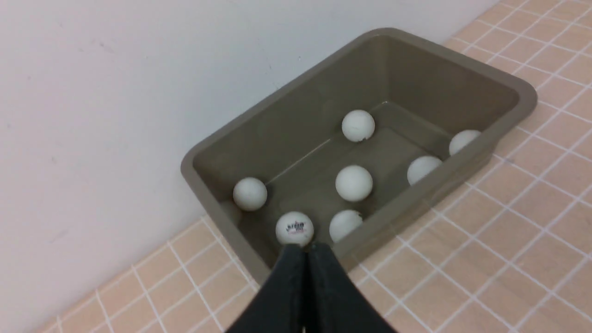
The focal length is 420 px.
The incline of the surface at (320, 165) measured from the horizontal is 2 deg.
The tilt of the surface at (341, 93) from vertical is 4 deg.
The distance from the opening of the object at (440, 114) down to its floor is 8.9 cm.
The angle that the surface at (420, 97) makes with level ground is 79 deg.
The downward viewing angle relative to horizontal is 46 deg.
